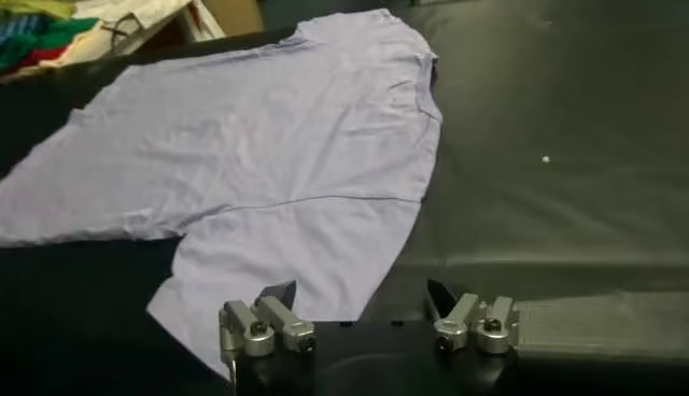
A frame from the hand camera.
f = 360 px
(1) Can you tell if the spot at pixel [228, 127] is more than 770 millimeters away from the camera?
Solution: no
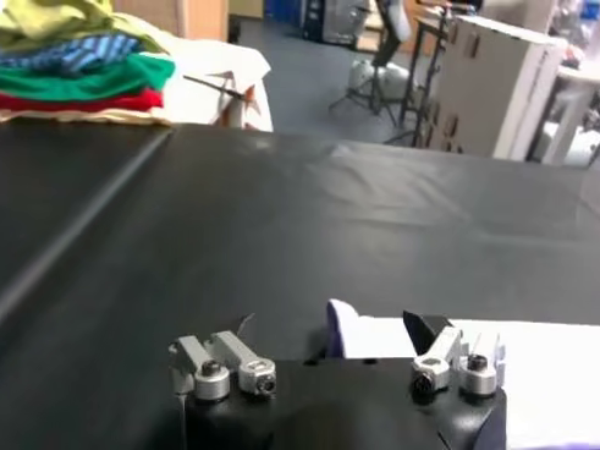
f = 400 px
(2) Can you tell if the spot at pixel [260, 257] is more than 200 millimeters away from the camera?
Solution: yes
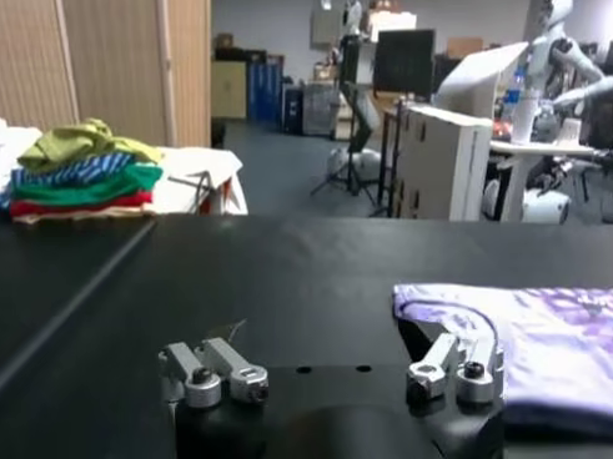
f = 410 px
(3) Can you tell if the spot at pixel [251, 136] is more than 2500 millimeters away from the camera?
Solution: yes
